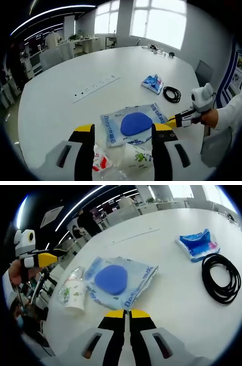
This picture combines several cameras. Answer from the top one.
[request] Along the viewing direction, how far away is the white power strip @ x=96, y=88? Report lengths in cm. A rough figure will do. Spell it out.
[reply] thirty-six centimetres
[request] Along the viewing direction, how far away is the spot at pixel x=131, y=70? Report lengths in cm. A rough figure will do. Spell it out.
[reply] fifty-three centimetres
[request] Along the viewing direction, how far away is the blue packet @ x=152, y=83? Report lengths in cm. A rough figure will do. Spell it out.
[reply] thirty-nine centimetres
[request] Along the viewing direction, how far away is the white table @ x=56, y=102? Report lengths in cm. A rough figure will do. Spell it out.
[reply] twenty-seven centimetres
